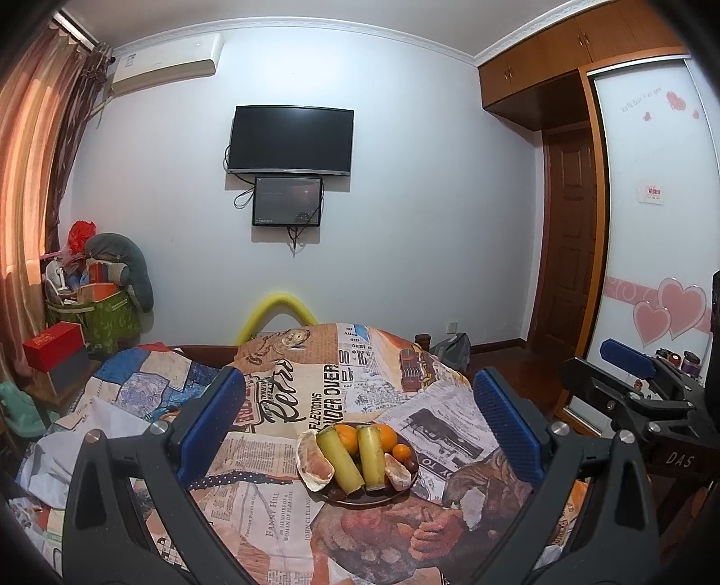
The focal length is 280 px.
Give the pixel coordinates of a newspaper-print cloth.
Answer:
(279, 508)

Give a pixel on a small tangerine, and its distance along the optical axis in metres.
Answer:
[401,451], 0.399 metres

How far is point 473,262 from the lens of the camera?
2.006 metres

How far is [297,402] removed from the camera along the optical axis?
60.6 cm

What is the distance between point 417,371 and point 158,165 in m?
1.851

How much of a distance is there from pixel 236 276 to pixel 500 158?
217.9 cm

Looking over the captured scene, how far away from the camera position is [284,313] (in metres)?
1.692

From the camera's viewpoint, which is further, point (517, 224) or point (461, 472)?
point (517, 224)

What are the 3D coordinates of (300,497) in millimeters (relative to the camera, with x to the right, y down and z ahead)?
(-88, 299, 311)

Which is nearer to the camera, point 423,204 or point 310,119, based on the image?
point 310,119

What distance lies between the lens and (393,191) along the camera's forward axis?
1720 millimetres

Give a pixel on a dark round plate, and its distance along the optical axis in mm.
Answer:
[360, 499], 316 mm

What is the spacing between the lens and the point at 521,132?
1.889 m

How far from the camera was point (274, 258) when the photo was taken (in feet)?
5.311

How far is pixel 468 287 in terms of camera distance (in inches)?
80.45

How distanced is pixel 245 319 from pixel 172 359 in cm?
74.1

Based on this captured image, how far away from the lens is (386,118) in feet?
5.234

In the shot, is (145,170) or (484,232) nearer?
(145,170)

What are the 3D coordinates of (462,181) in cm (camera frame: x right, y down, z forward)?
(74.7, -80.4, 183.2)

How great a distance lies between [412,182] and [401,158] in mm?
183
